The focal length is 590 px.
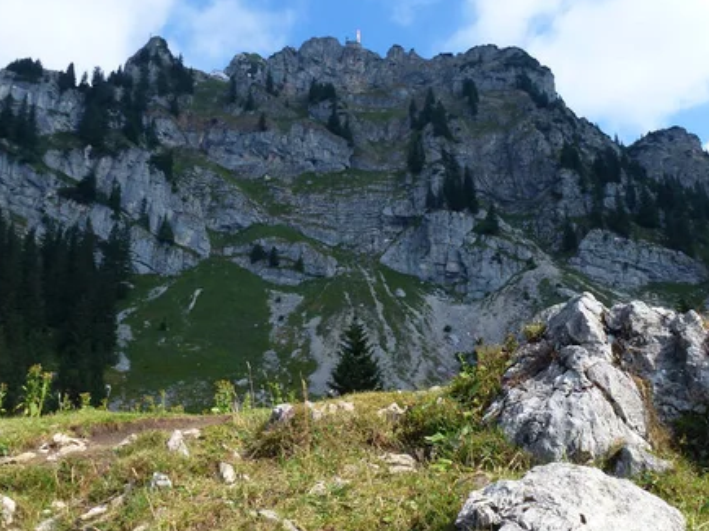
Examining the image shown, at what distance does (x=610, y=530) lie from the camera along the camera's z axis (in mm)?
5019

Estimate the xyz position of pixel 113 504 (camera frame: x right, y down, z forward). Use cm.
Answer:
(-307, 302, 770)

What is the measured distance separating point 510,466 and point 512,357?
9.91 feet

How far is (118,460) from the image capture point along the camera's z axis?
910cm

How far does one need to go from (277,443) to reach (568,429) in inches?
172

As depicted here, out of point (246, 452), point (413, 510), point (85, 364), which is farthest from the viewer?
point (85, 364)

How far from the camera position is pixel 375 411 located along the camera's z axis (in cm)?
1081

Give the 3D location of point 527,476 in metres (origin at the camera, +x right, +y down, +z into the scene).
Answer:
(1.68, 2.04, 5.82)

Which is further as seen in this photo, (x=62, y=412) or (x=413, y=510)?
(x=62, y=412)

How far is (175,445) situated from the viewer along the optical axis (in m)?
9.63

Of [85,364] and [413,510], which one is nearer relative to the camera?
[413,510]

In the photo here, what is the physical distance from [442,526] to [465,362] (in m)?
5.58

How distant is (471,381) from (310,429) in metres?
2.94

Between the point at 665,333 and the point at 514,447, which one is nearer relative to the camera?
the point at 514,447

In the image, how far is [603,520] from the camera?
16.8ft

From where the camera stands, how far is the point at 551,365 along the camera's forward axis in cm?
955

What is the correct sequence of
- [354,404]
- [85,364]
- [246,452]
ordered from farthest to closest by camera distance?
[85,364], [354,404], [246,452]

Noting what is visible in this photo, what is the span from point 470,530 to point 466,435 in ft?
11.6

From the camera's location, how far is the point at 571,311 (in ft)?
33.5

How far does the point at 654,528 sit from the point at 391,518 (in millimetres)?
2491

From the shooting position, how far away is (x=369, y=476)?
7.67 m

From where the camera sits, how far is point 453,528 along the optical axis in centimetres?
562

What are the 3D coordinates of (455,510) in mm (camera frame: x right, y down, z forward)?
(1028, 2478, 6105)
